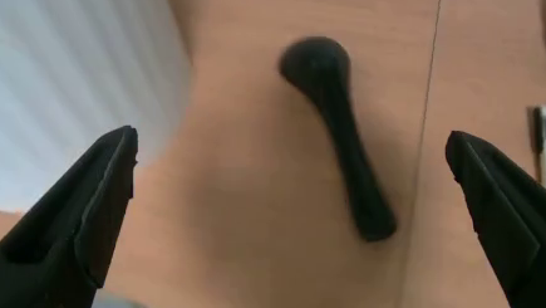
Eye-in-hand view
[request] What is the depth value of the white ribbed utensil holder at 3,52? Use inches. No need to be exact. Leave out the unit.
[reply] 6
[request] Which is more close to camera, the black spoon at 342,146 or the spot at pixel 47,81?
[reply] spot at pixel 47,81
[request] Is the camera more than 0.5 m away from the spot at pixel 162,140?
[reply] no
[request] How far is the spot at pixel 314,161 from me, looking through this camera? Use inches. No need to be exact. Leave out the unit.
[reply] 10
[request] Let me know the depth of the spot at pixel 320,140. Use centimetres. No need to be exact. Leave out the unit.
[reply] 27
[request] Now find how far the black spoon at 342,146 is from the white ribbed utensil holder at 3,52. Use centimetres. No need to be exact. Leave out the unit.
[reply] 18
